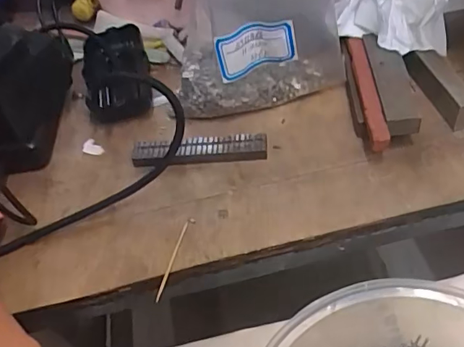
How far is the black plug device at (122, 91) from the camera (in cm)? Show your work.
Edges: (117, 27), (117, 122)
Real size ~ 8.1 cm
Apparent size = 122 - 27 = 95 px
Focal length ~ 490 px
Depth = focal length * real size / apparent size = 490 * 8.1 / 95 = 41.8 cm
